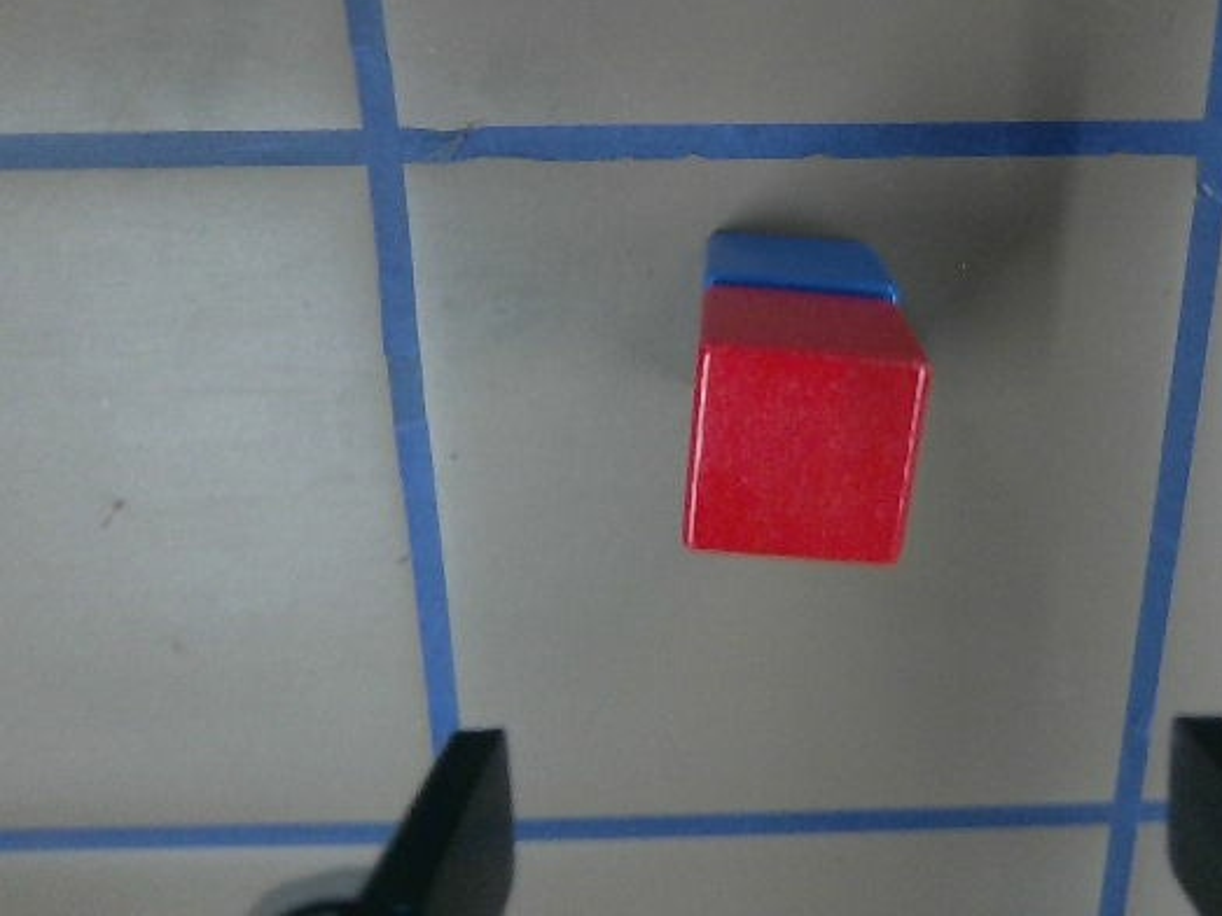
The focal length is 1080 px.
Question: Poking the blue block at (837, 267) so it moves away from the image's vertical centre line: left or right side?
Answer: left

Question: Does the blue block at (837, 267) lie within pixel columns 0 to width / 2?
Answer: no

